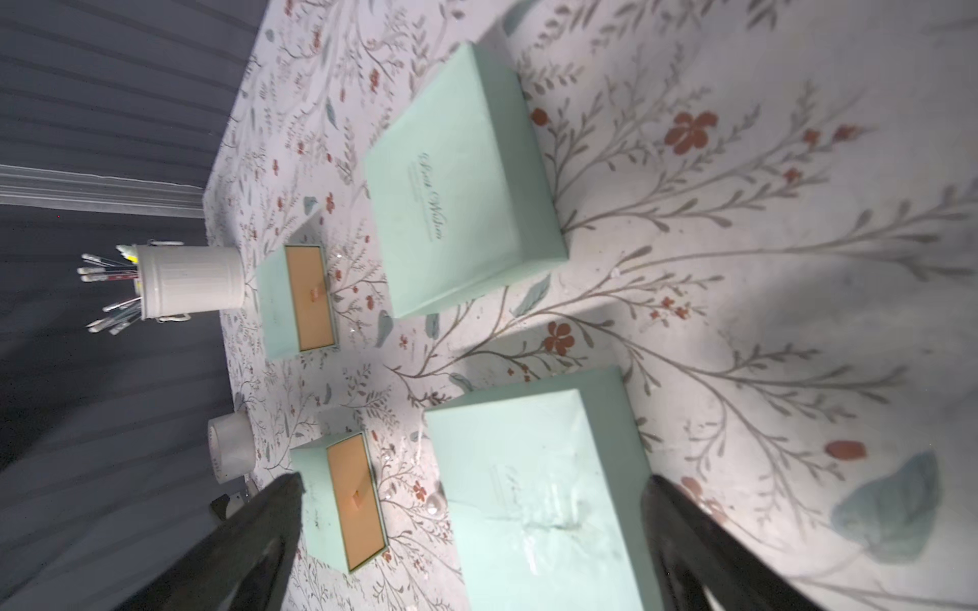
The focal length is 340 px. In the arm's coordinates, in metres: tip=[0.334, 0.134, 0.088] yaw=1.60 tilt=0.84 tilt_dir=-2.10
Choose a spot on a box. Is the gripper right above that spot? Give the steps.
Box: pixel (456, 176)
Going straight down, the gripper lands at: (556, 442)
Offset right in the picture ≈ -0.048 m
Offset up in the picture ≈ 0.097 m
Picture right, in the arm's axes = (cos(yaw), sin(yaw)) = (cos(1.60), sin(1.60)) = (-0.029, 1.000)
Picture up, in the arm's axes = (-sin(yaw), cos(yaw)) = (-1.000, -0.029)
Move = offset right · picture right + offset up · picture up = -0.048 · (-0.029, 1.000) + 0.097 · (-1.000, -0.029) = (-0.096, -0.051) m
Target = tip + move = (0.334, 0.134) + (-0.096, -0.051) = (0.238, 0.083) m
Length of the move = √((-0.096)² + (-0.051)²) = 0.109 m
Lined up (within 0.02 m)? 0.109 ≥ 0.02, so no
